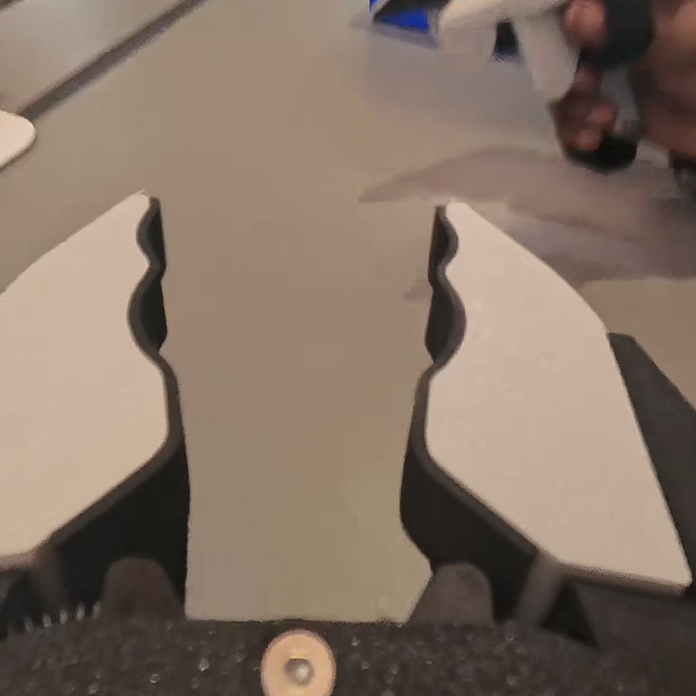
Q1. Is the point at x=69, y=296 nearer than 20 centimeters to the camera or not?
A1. yes

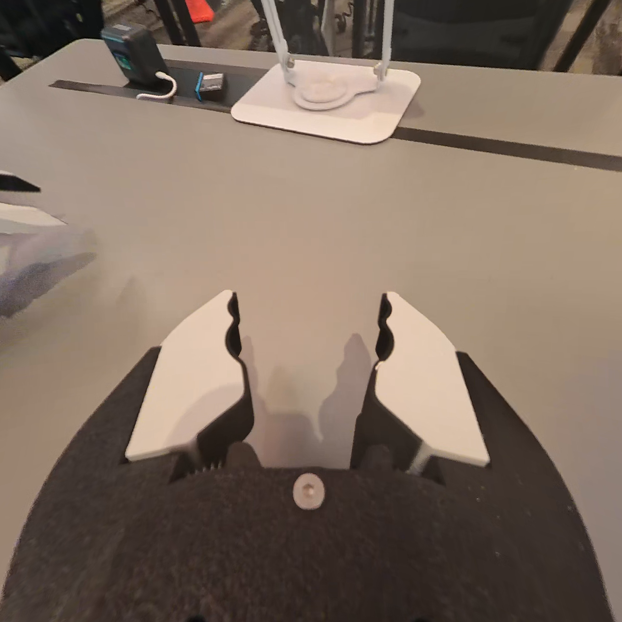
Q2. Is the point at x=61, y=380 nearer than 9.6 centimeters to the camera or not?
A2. no

